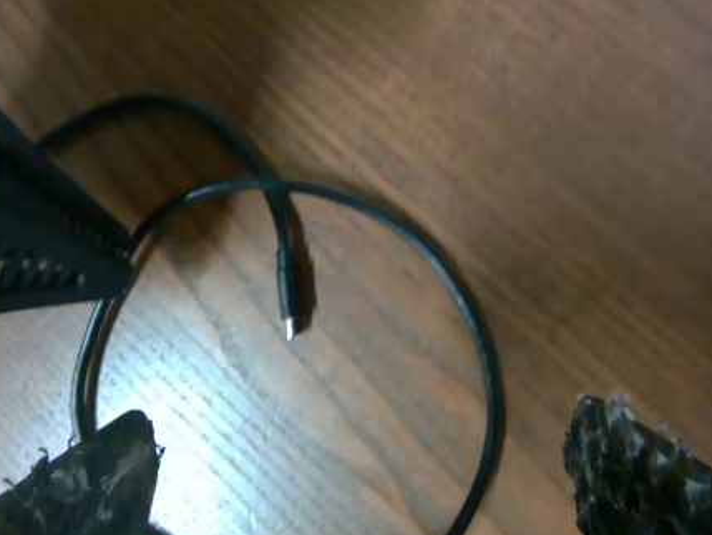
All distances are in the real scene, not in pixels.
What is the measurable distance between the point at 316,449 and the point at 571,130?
144 mm

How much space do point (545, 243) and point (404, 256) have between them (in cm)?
4.9

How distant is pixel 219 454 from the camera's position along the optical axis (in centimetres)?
19.8

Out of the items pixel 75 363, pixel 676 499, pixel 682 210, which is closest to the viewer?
pixel 676 499

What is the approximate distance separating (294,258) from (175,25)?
0.105 meters

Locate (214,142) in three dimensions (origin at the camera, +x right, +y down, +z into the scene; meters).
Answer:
(-0.054, -0.048, 0.205)

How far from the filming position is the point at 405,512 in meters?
0.188

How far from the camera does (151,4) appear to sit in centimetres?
21.2

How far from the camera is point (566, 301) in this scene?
185 mm

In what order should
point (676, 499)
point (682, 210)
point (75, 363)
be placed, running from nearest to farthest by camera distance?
1. point (676, 499)
2. point (682, 210)
3. point (75, 363)

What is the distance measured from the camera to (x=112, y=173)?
0.210 metres

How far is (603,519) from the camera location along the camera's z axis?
0.240 feet

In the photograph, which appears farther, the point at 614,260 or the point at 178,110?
the point at 178,110

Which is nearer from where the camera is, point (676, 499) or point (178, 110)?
point (676, 499)

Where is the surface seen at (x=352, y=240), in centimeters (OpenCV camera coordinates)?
(-0.1, -1.0, 19.6)

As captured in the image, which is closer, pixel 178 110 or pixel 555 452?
pixel 555 452

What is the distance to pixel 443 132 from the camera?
19.4cm

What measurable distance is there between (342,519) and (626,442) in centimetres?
13.6

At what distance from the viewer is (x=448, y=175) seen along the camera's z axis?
0.632 feet

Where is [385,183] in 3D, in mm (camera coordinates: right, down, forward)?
(11, -30, 195)

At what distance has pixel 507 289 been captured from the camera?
0.188 metres

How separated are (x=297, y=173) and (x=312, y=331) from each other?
5.8 centimetres

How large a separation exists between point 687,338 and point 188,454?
180 mm
